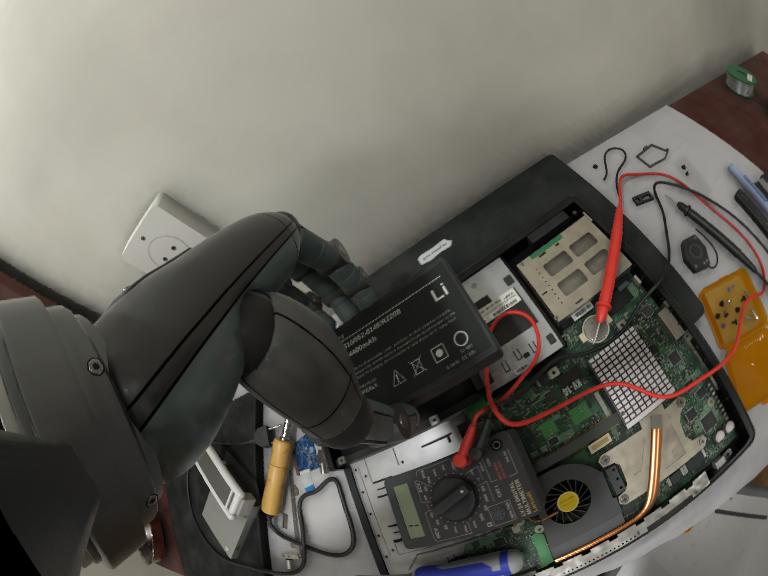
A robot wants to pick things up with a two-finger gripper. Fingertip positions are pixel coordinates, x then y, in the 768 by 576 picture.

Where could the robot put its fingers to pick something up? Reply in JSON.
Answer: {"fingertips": [[683, 229], [706, 283]]}

